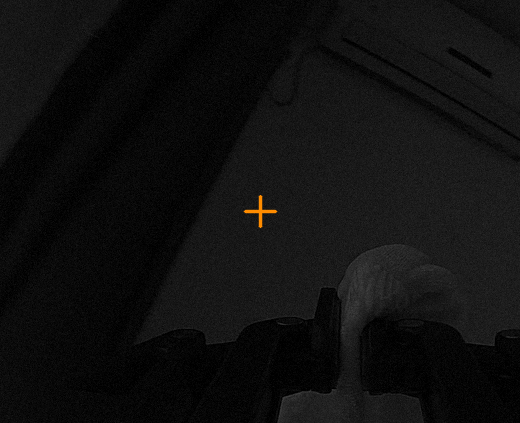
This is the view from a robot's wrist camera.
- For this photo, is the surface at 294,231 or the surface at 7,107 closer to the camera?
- The surface at 7,107 is closest.
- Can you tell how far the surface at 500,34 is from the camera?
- It's about 129.5 centimeters away.
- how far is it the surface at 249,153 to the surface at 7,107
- My estimate is 72.9 centimeters.
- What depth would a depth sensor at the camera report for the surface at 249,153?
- Around 112.9 centimeters.
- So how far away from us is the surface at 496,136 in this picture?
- Maybe 128.7 centimeters.
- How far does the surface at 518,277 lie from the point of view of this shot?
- That's 125.8 centimeters.
